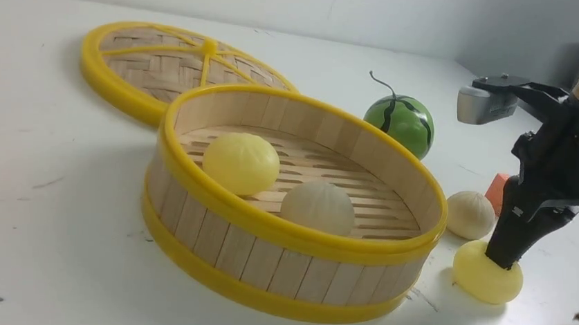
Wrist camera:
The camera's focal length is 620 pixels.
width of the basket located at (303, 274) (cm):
19.9
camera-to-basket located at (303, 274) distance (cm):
39.5
